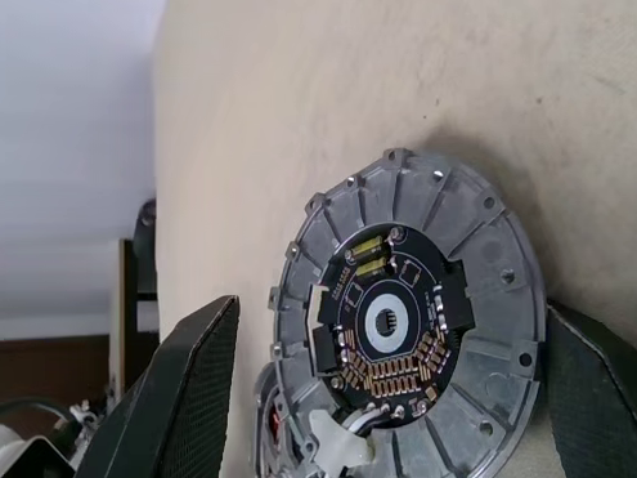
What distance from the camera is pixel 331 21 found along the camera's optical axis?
201 mm

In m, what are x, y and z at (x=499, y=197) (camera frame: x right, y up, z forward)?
(0.035, 0.008, 0.098)

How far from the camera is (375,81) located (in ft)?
0.56

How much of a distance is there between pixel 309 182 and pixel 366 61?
60 millimetres

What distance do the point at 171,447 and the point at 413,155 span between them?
7.8cm

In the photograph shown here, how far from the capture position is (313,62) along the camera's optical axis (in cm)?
21.6

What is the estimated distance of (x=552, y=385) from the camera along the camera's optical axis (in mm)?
87

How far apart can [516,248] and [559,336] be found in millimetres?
18

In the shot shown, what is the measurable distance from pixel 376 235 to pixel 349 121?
7.8 centimetres

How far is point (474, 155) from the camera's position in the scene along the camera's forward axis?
128 mm

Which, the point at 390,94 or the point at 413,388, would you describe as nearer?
the point at 413,388

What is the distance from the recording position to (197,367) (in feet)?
0.25

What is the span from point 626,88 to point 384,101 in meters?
0.09

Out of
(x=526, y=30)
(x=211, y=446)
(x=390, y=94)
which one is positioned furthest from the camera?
(x=390, y=94)

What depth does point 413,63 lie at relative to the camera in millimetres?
151

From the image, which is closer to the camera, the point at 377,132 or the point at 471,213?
the point at 471,213

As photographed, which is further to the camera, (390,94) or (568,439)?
(390,94)

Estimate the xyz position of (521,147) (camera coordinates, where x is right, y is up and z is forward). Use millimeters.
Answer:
(46, 20, 113)

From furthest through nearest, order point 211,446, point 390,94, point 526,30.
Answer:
point 390,94
point 526,30
point 211,446

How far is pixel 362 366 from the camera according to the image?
0.399 feet

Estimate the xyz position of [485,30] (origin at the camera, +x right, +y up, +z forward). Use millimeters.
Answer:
(41, 51, 123)

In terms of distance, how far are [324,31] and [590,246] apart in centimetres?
14.7

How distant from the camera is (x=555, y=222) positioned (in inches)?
4.15
